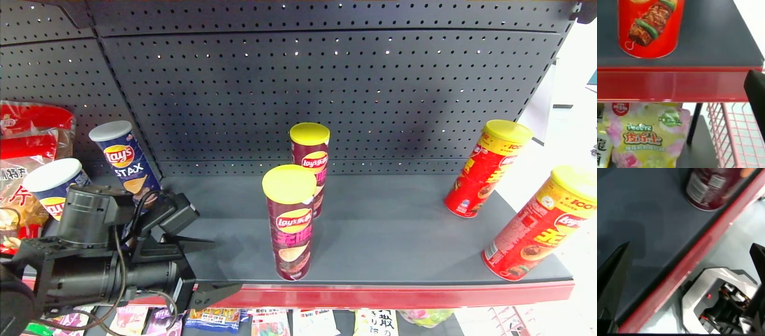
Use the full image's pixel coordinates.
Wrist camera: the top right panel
Given the spot at <598, 128> and the spot at <662, 42>, return the one closer to the camera.
Options: the spot at <598, 128> | the spot at <662, 42>
the spot at <662, 42>
Give the depth of the spot at <602, 31> relative to the camera.
Options: 0.31 metres | 0.15 metres
0.31 metres
How far away from the viewer does the spot at <715, 7> sit?
Options: 0.70 metres | 0.21 metres | 0.11 metres | 0.38 metres
0.38 metres
Need depth of the spot at <662, 45> from the camera.
Options: 0.28 metres | 0.09 metres | 0.15 metres
0.28 metres
Can you tell if the spot at <697, 126> is more than 3 metres away from the camera?
Options: Yes | No
No
